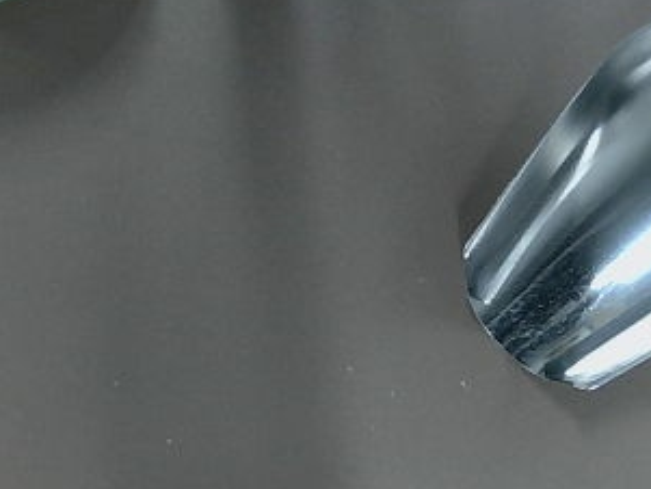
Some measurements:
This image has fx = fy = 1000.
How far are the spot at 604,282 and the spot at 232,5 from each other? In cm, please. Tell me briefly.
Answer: That's roughly 18.0 cm.
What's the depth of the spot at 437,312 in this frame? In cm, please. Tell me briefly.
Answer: Maybe 38.3 cm.
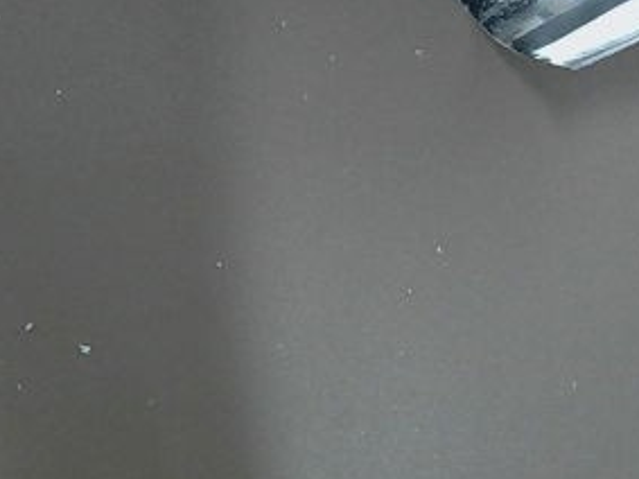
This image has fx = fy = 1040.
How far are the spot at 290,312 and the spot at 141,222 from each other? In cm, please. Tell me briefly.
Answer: That's roughly 5.7 cm.
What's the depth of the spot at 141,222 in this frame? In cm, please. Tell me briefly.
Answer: Maybe 34.2 cm.
